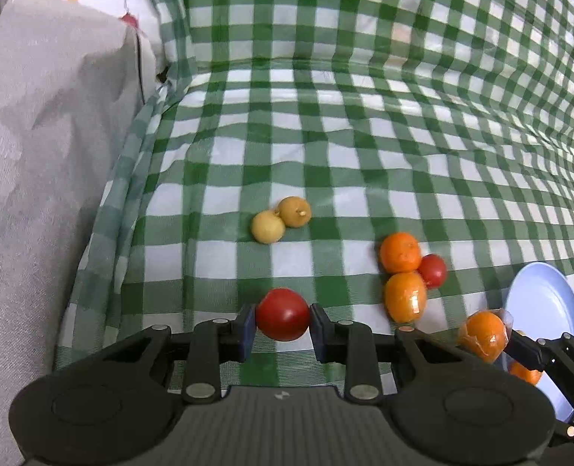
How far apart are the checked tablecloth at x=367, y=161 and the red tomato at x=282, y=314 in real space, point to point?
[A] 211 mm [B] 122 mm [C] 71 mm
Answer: A
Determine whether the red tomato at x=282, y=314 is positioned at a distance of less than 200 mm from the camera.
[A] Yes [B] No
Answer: A
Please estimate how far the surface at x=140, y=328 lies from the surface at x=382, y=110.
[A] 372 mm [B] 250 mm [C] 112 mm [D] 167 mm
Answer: A
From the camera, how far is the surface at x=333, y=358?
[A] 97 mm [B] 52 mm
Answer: A
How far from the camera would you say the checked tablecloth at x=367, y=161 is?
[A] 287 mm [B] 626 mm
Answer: A
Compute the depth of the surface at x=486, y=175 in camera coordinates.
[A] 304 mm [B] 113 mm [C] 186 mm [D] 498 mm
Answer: A
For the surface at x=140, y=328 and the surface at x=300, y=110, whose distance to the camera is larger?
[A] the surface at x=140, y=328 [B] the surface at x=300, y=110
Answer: B
